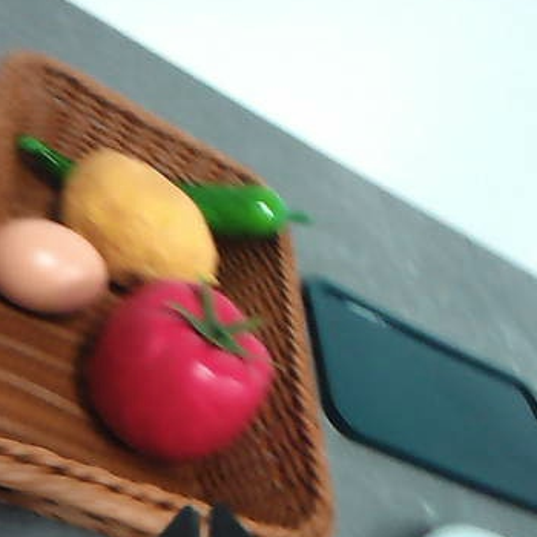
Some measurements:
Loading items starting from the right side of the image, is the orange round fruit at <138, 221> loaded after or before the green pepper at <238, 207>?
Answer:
after
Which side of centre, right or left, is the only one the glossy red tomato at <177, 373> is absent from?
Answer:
right
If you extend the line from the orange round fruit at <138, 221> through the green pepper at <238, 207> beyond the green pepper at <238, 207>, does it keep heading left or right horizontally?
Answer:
right
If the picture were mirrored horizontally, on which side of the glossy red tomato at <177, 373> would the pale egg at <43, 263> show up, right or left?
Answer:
right
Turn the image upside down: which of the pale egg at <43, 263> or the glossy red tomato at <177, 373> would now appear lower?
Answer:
the pale egg
